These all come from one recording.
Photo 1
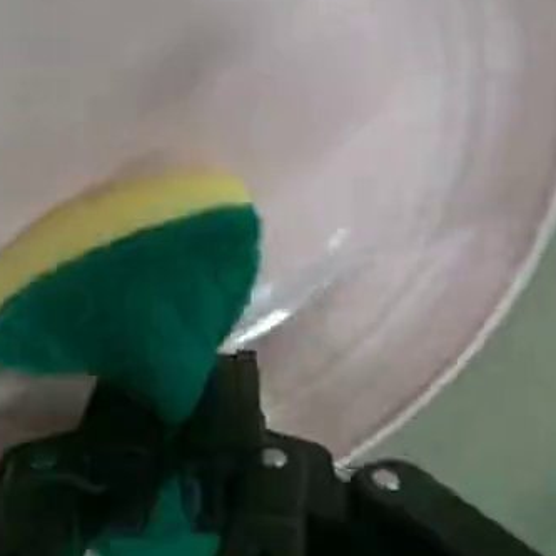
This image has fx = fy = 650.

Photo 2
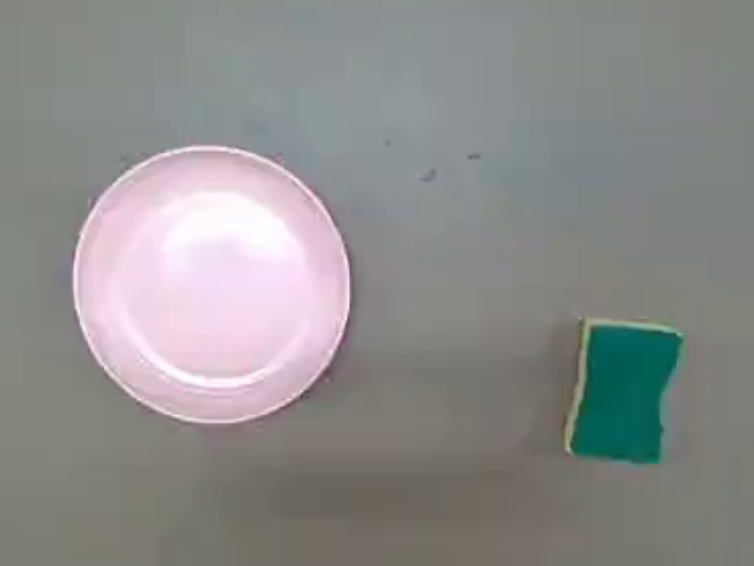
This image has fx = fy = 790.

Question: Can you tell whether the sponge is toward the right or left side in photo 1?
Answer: Left

